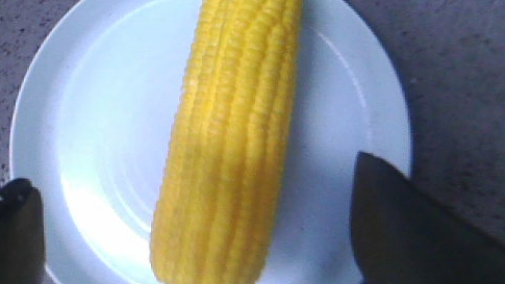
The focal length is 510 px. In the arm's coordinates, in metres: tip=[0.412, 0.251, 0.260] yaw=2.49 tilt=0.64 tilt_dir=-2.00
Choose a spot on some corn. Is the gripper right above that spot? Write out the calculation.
Corn: pixel (212, 222)
Going straight down, the gripper lands at: (240, 210)
Error right in the image ≈ -0.011 m
Error up in the image ≈ -0.004 m
Image right, in the arm's axes = (cos(yaw), sin(yaw)) = (cos(2.49), sin(2.49)) = (-0.795, 0.606)
Image up, in the arm's axes = (-sin(yaw), cos(yaw)) = (-0.606, -0.795)
Move = error right * image right + error up * image up = -0.011 * (-0.795, 0.606) + (-0.004) * (-0.606, -0.795) = (0.011, -0.003) m
Target = tip + move = (0.412, 0.251) + (0.011, -0.003) = (0.423, 0.248) m
Length of the move = sqrt(0.011^2 + (-0.003)^2) = 0.011 m
Lined up (within 0.02 m)? 0.011 < 0.02, so yes
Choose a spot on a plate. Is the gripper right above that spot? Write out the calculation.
Plate: pixel (100, 92)
Going straight down, the gripper lands at: (240, 210)
Error right in the image ≈ -0.072 m
Error up in the image ≈ 0.060 m
Image right, in the arm's axes = (cos(yaw), sin(yaw)) = (cos(2.49), sin(2.49)) = (-0.795, 0.606)
Image up, in the arm's axes = (-sin(yaw), cos(yaw)) = (-0.606, -0.795)
Move = error right * image right + error up * image up = -0.072 * (-0.795, 0.606) + 0.060 * (-0.606, -0.795) = (0.021, -0.091) m
Target = tip + move = (0.412, 0.251) + (0.021, -0.091) = (0.433, 0.160) m
Length of the move = sqrt(0.021^2 + (-0.091)^2) = 0.093 m
Lined up (within 0.02 m)? 0.093 >= 0.02, so no
